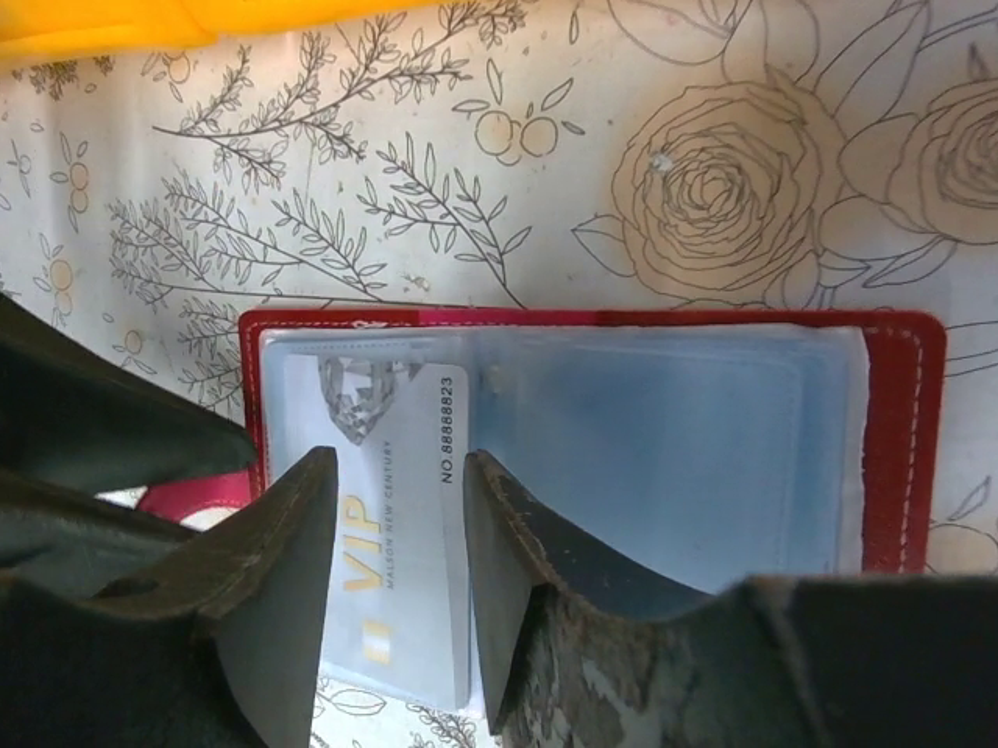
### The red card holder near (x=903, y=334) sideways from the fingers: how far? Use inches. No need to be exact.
3 inches to the right.

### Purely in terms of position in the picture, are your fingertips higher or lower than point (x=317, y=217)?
Lower.

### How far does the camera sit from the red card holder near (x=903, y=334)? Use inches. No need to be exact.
5 inches.

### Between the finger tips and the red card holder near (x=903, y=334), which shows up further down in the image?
The finger tips.

